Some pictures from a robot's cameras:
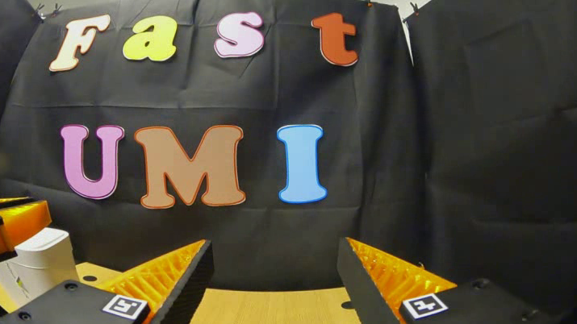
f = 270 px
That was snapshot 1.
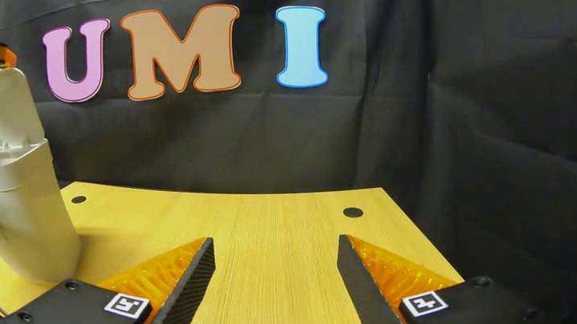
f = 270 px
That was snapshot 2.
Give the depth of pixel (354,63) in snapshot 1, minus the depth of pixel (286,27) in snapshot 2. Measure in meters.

0.238m

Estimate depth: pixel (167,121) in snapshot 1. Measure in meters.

0.852m

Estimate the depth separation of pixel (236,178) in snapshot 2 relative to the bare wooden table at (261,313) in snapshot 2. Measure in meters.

0.516m

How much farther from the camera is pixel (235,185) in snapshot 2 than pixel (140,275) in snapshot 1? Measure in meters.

0.788m

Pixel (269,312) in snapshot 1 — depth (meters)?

0.660m

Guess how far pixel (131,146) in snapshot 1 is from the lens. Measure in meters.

0.828m

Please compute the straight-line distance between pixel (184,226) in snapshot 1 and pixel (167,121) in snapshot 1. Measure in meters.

0.420m

